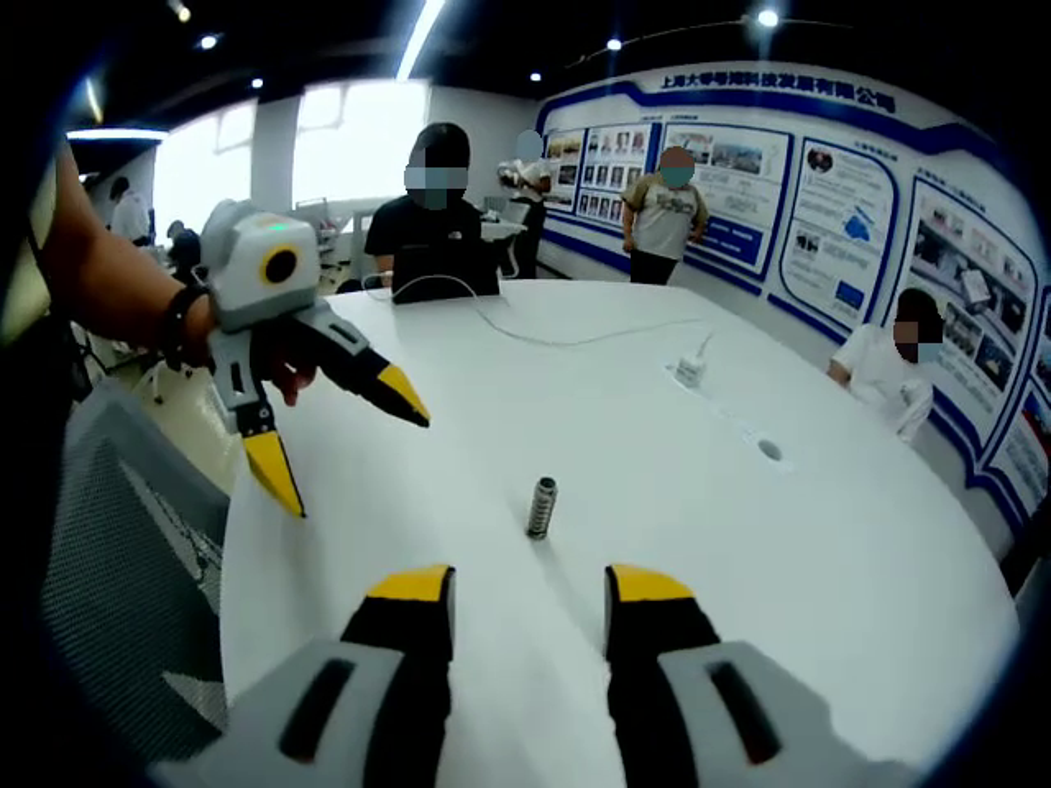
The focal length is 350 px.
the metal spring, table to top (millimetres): 58
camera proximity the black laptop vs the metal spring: metal spring
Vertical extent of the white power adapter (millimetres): 43
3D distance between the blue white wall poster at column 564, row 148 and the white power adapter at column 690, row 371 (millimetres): 4159
